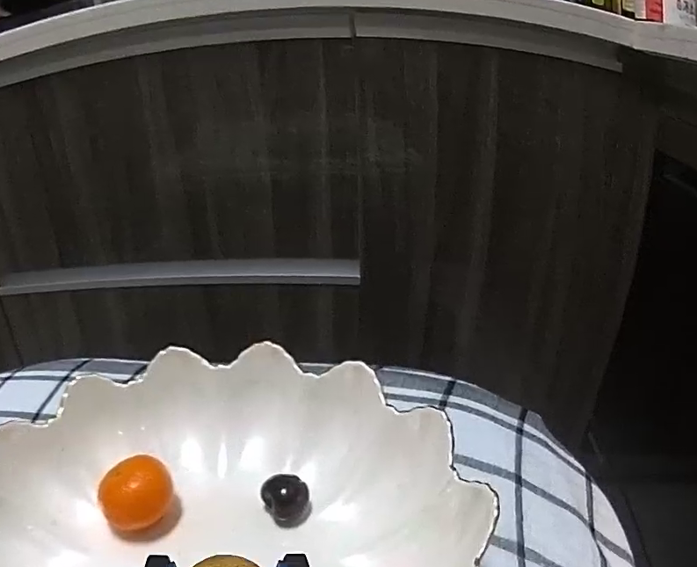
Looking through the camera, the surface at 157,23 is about 23.5 in away.
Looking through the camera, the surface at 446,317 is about 31.2 in away.
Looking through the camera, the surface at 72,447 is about 11.4 in away.
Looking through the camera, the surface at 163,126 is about 26.2 in away.
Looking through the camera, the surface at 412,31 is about 24.3 in away.
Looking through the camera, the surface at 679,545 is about 20.4 in away.
